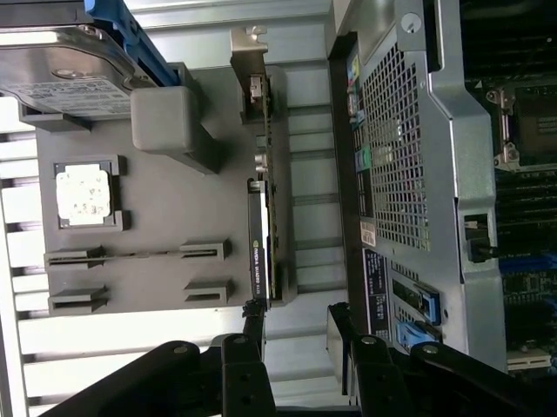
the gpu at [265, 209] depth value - 22 centimetres
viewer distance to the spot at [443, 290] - 16 centimetres
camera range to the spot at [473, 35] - 28 centimetres
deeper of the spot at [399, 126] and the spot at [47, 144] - the spot at [47, 144]
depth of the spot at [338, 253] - 31 centimetres
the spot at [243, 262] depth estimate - 30 centimetres
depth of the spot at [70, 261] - 28 centimetres
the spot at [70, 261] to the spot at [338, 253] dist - 23 centimetres
